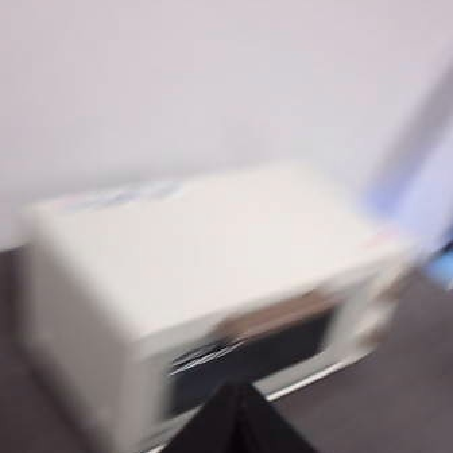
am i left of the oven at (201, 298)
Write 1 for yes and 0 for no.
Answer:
0
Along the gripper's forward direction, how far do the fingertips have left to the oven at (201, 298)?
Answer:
15.0 in
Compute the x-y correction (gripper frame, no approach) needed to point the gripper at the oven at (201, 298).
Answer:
left by 1.2 in, then down by 5.1 in
